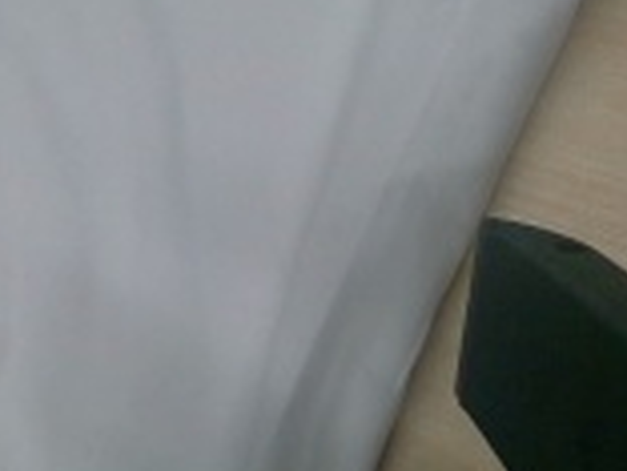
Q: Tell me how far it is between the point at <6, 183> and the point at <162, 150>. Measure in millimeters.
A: roughly 33 millimeters
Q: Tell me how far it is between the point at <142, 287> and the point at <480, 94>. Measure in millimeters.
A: roughly 66 millimeters
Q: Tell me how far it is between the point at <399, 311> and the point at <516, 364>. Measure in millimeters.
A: roughly 47 millimeters
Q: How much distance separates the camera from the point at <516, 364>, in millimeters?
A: roughly 94 millimeters
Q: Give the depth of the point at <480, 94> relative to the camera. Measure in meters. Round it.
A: roughly 0.16 meters
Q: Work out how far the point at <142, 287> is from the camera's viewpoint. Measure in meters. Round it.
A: roughly 0.15 meters
